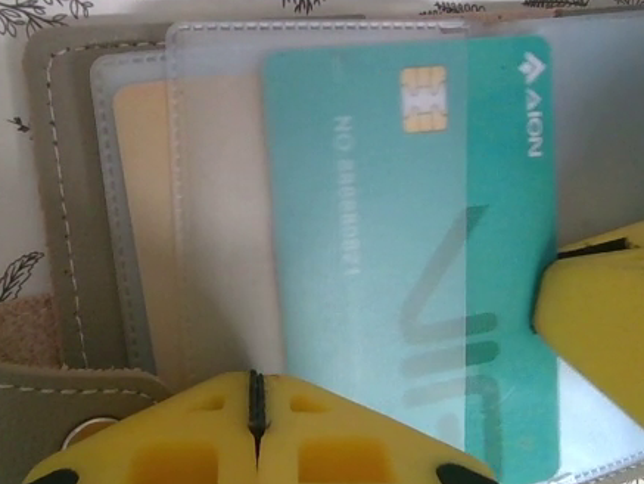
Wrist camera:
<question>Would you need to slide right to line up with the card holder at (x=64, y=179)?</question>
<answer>No</answer>
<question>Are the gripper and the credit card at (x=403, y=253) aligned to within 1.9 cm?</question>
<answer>No</answer>
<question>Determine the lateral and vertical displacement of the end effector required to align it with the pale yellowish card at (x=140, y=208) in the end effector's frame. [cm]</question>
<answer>I'd say 1.8 cm left and 3.1 cm up.</answer>
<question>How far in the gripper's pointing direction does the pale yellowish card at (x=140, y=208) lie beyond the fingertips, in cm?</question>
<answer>1.0 cm more.</answer>
